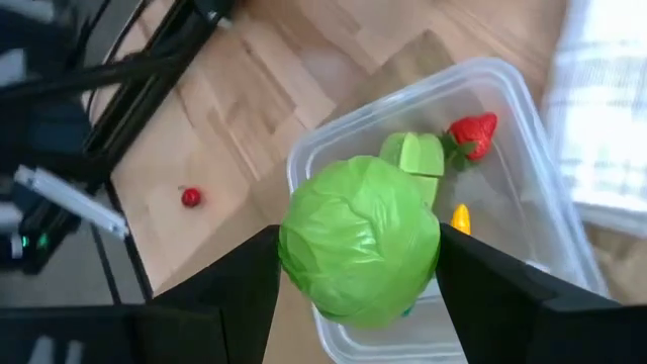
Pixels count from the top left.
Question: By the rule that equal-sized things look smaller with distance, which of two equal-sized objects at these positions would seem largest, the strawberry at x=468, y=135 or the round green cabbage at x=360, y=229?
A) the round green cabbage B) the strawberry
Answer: A

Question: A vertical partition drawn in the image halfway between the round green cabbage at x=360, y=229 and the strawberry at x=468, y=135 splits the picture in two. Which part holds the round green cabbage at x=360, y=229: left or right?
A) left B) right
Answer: A

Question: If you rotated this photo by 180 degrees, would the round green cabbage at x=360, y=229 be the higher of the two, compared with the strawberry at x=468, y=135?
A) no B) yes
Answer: B

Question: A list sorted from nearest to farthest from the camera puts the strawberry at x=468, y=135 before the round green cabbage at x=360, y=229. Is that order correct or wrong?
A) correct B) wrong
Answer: B

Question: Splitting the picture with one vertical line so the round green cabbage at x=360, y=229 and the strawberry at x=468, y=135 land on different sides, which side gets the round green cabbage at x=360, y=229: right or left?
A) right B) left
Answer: B

